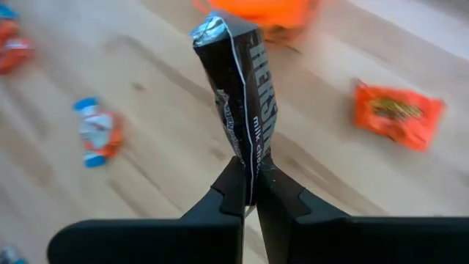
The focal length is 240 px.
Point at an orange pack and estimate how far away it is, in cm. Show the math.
Pixel: (398, 113)
Edges: (388, 136), (402, 90)
Apparent span = sqrt((402 - 388)^2 + (136 - 90)^2) = 48 px
Actual span: about 4.6 cm
Distance from the camera = focal length * actual span / apparent span = 240 * 4.6 / 48 = 23.0 cm
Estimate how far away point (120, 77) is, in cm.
32.8
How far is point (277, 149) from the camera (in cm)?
26.3
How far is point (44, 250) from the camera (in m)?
0.33
